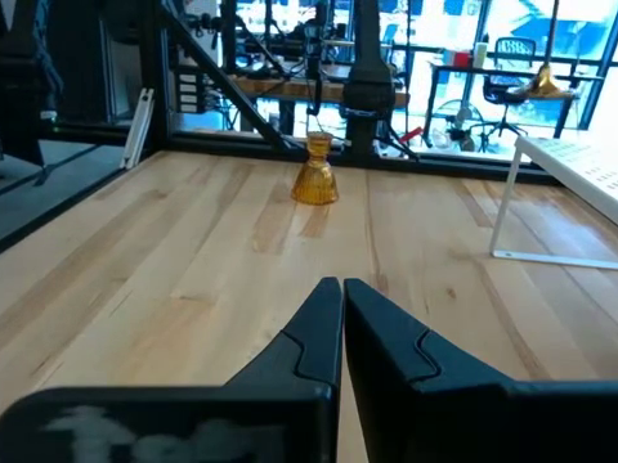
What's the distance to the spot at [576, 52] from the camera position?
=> 3.143 m
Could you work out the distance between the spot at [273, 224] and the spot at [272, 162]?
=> 0.253 m
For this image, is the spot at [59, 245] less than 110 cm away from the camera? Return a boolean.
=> true
